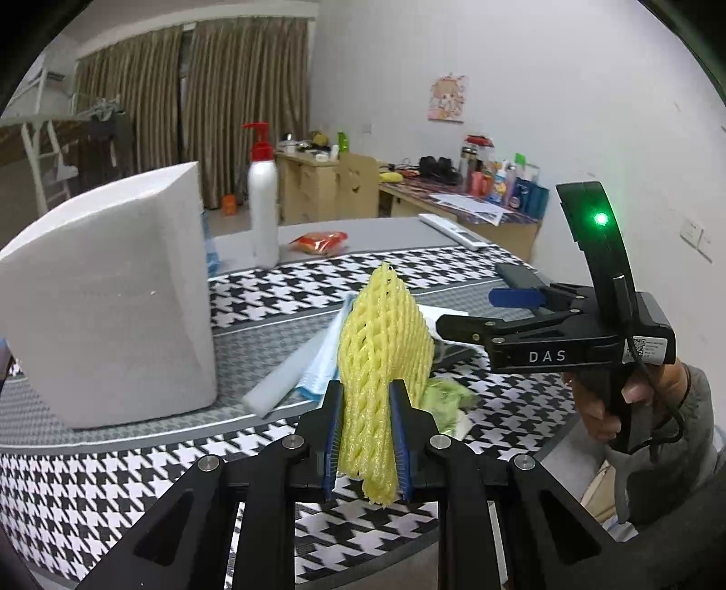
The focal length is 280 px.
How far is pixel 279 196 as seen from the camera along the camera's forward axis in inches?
96.82

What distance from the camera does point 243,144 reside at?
2.713 meters

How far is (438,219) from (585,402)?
50.8 centimetres

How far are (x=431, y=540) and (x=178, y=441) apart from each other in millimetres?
179

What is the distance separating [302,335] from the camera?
0.258 m

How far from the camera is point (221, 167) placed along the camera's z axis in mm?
2734

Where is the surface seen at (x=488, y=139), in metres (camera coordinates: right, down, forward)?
(0.572, -0.823, 1.020)

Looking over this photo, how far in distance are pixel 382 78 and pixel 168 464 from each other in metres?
2.324

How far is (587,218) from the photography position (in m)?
0.105

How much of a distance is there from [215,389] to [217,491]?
14.8 cm

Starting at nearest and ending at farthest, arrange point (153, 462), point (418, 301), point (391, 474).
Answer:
point (391, 474), point (153, 462), point (418, 301)

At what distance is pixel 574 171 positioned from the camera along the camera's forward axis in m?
0.747

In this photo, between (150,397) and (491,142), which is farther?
(491,142)

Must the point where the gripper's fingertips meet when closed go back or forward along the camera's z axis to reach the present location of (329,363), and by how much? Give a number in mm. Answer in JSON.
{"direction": "forward", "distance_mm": 67}

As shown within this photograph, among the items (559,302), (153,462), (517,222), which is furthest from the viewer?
(517,222)

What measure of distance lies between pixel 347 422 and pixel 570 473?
0.637 feet

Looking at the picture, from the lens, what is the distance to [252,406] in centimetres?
17.8

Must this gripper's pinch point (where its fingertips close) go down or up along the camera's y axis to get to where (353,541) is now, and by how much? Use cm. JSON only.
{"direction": "down", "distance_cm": 9.2}

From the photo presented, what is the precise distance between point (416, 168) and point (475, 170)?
1.273 ft

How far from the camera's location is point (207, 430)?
0.164m

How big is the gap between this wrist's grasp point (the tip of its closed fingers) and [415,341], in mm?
41

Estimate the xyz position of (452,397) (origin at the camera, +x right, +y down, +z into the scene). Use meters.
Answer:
(0.057, 0.054, 0.173)

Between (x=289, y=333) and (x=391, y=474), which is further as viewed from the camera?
(x=289, y=333)

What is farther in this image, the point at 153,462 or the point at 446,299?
the point at 446,299

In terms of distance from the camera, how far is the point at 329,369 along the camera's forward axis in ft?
0.641

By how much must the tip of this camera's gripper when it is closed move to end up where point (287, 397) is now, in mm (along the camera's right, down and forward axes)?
(-58, 27, 68)

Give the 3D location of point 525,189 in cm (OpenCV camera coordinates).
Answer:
(65.5, -52.0, 92.4)
